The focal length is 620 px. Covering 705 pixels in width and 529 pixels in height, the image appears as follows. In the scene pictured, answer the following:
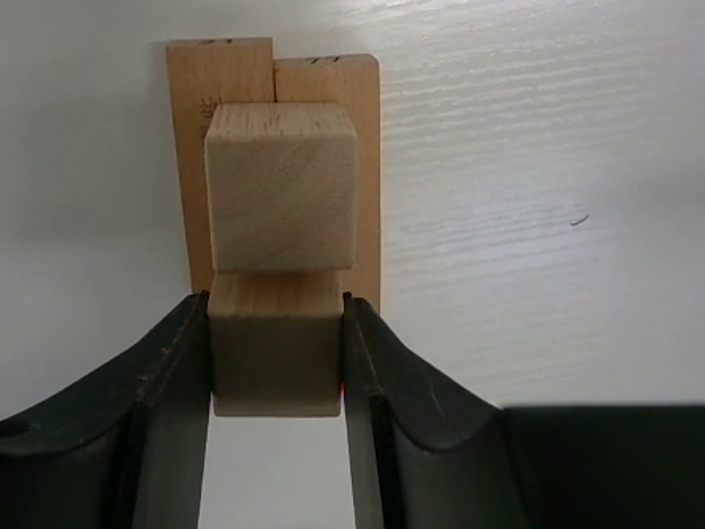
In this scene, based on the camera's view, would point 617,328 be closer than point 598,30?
No

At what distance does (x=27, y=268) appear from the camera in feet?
0.558

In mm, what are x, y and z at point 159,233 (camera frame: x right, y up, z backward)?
(-54, 9, -170)

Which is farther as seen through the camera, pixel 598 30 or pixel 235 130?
pixel 598 30

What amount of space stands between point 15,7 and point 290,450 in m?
0.155

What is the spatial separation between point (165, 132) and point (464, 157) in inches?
3.16

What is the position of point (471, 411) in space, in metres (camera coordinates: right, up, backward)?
(0.015, -0.018, -0.080)

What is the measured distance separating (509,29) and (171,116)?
8.8cm

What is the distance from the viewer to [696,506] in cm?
3.3

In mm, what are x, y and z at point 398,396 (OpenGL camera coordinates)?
(6, -18, -86)

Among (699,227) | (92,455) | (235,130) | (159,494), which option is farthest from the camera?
(699,227)

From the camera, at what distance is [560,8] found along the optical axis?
0.155m

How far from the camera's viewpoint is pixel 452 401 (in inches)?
3.32

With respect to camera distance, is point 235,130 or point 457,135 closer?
point 235,130

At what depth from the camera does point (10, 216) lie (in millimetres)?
163

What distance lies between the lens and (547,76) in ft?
0.533

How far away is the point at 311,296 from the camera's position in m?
0.137

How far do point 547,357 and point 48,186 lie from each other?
0.158m

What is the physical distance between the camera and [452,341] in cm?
19.7

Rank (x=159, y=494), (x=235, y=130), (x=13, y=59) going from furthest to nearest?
(x=13, y=59)
(x=235, y=130)
(x=159, y=494)

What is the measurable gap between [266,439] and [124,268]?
2.97 inches

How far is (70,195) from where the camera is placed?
16.2 centimetres
